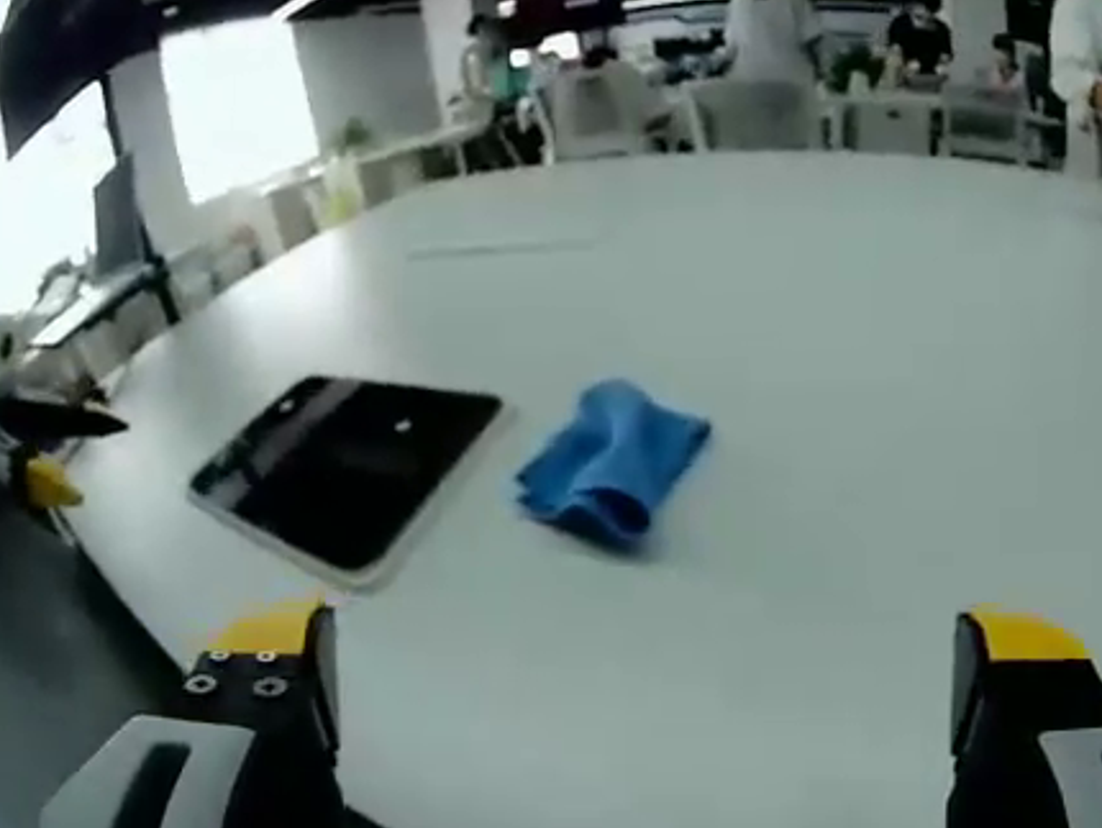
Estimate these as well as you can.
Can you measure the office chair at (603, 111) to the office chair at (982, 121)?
1943 mm or so.
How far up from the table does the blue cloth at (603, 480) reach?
I'd say 32 mm.
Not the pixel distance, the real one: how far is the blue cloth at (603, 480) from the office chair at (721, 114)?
Best guess: 1810 mm.
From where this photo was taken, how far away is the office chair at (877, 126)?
2354 mm or so.
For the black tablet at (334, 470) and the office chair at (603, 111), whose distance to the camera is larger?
It's the office chair.
